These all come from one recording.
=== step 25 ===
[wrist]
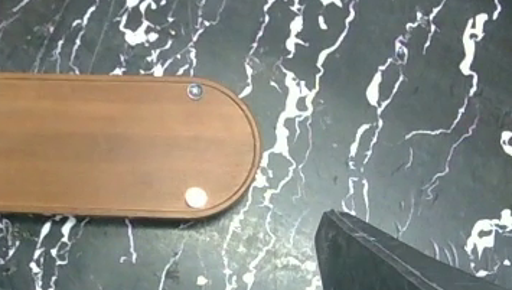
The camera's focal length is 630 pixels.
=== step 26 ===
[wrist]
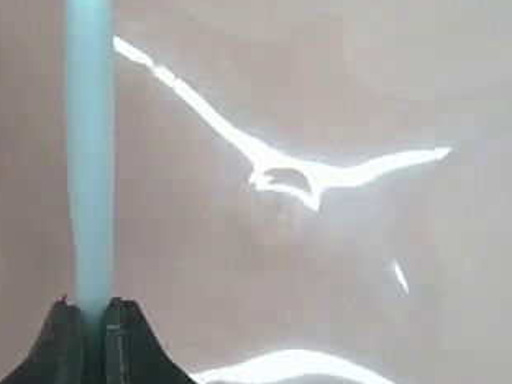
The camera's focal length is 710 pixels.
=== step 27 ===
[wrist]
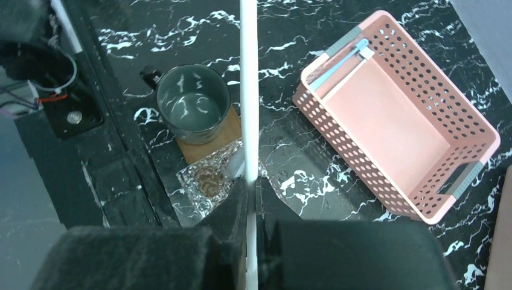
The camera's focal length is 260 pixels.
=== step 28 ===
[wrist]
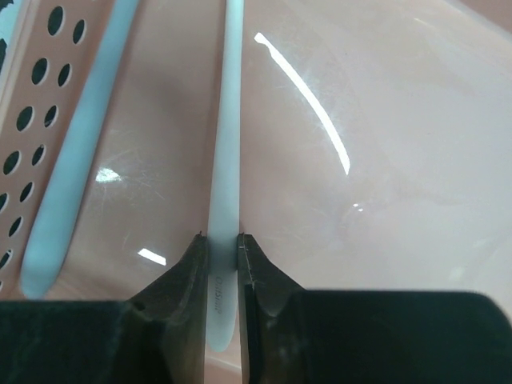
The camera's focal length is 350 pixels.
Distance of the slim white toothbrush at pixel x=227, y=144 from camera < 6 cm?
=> No.
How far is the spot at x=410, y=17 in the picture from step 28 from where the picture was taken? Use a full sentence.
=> Looking through the camera, the spot at x=410, y=17 in the picture from step 28 is about 13.8 cm away.
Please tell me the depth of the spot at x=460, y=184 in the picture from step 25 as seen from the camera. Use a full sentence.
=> The spot at x=460, y=184 in the picture from step 25 lies at roughly 46.9 cm from the camera.
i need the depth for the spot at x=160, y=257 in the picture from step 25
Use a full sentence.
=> The camera is separated from the spot at x=160, y=257 in the picture from step 25 by 43.3 cm.
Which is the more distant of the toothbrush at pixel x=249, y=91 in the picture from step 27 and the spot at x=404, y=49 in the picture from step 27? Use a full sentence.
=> Depth comparison of the toothbrush at pixel x=249, y=91 in the picture from step 27 and the spot at x=404, y=49 in the picture from step 27: the farther is the spot at x=404, y=49 in the picture from step 27.
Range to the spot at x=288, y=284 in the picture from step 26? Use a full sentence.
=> Looking through the camera, the spot at x=288, y=284 in the picture from step 26 is about 22.0 cm away.
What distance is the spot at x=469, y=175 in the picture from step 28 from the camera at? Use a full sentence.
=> Measured from the camera, the spot at x=469, y=175 in the picture from step 28 is 16.1 cm away.
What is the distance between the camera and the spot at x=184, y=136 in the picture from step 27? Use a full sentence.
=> As far as I can tell, the spot at x=184, y=136 in the picture from step 27 is 33.6 cm from the camera.
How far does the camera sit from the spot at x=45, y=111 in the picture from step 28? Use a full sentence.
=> In camera coordinates, the spot at x=45, y=111 in the picture from step 28 has a depth of 10.5 cm.
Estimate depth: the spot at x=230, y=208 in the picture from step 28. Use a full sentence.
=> In camera coordinates, the spot at x=230, y=208 in the picture from step 28 has a depth of 14.2 cm.
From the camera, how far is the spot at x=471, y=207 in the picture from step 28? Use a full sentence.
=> The picture puts the spot at x=471, y=207 in the picture from step 28 at a depth of 16.5 cm.
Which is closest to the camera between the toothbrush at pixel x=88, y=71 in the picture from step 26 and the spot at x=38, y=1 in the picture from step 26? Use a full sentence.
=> Between the toothbrush at pixel x=88, y=71 in the picture from step 26 and the spot at x=38, y=1 in the picture from step 26, the one that comes first in depth is the toothbrush at pixel x=88, y=71 in the picture from step 26.
